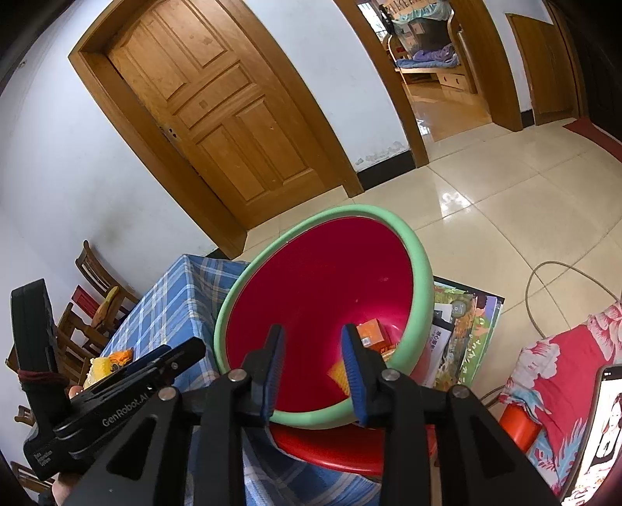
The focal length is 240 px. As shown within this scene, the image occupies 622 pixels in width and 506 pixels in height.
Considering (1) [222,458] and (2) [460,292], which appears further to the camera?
(2) [460,292]

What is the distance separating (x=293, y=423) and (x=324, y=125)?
1206 mm

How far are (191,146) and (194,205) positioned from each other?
1.366 feet

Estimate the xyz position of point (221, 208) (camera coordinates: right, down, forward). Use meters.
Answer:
(-0.618, -0.423, 1.517)

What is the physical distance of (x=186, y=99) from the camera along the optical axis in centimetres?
101.6

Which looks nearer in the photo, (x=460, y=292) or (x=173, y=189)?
(x=460, y=292)

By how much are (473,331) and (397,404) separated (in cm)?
37.7

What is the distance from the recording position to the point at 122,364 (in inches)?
10.93

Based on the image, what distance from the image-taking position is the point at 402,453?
0.045 m

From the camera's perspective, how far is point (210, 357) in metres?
0.221

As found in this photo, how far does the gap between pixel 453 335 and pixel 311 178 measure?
1.326 meters

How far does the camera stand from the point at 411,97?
2.251 metres

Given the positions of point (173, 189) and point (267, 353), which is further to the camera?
point (173, 189)

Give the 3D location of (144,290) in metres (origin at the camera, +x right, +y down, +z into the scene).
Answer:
(-1.467, 0.171, 1.719)

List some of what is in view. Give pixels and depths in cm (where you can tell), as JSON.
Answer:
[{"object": "floral cushion", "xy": [560, 374]}, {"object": "red stool", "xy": [350, 444], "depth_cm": 17.7}, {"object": "orange box", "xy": [373, 331], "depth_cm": 37.7}, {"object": "cable", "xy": [528, 293]}, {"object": "phone", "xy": [610, 413]}]

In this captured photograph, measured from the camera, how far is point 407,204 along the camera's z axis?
105.1 cm

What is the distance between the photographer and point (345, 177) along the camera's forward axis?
1.236 metres

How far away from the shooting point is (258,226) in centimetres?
166.8
